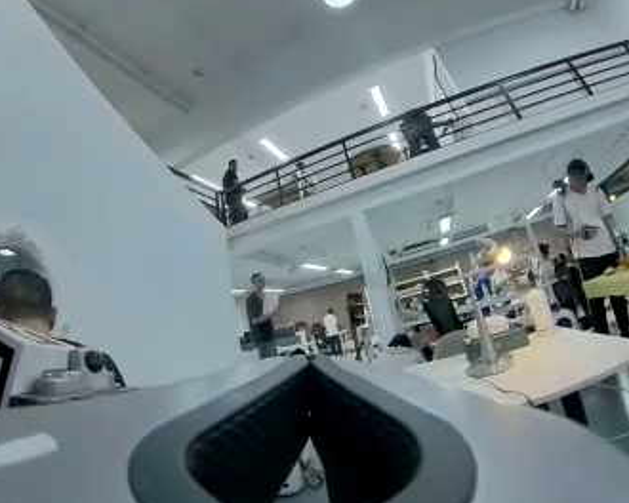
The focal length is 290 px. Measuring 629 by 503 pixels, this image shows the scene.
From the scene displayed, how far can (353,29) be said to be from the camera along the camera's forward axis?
13.765 feet

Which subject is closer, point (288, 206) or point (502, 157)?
point (502, 157)

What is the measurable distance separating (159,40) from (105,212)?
4.48 meters

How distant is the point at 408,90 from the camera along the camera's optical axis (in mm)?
5645

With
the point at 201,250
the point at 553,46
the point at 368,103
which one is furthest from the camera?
the point at 368,103

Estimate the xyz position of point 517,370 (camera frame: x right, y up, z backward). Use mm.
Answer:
(598, -369, -737)

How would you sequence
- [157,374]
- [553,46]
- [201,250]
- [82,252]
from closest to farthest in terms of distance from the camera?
1. [82,252]
2. [157,374]
3. [201,250]
4. [553,46]

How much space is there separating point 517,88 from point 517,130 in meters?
0.94

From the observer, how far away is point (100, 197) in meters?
1.51

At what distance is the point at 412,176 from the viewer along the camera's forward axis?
3641 millimetres

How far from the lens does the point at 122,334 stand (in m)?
1.47

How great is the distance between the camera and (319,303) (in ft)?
26.53

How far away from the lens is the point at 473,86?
3668 millimetres

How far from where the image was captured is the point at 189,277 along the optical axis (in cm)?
209.6

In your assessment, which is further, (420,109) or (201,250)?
(420,109)

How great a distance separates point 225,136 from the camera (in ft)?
17.75

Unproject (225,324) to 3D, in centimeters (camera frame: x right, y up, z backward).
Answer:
(-73.3, -61.7, -234.6)

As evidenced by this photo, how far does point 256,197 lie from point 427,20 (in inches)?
172.09

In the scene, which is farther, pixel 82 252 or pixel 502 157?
pixel 502 157

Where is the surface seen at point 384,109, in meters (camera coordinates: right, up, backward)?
(1.644, 3.321, -6.174)

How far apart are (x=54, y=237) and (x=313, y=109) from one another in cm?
574.5

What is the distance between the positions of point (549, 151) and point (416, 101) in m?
3.71

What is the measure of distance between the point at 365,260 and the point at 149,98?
17.613 ft
